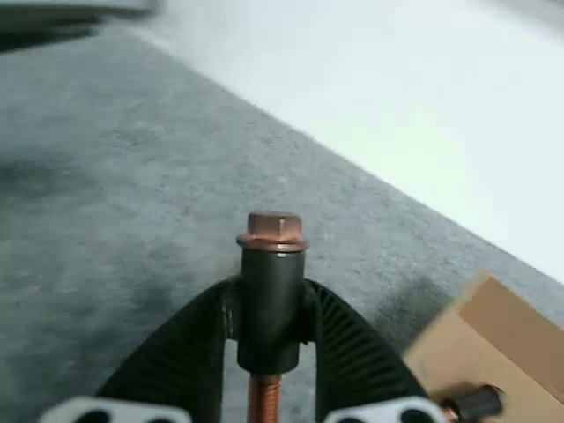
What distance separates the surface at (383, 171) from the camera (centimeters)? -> 47.4 centimeters
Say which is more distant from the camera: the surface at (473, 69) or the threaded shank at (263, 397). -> the surface at (473, 69)
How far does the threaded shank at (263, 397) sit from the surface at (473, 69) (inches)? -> 15.2 inches
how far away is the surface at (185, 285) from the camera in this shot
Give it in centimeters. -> 25.6 centimeters
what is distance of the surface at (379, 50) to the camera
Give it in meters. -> 0.424 meters
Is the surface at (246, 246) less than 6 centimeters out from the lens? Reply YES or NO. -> NO
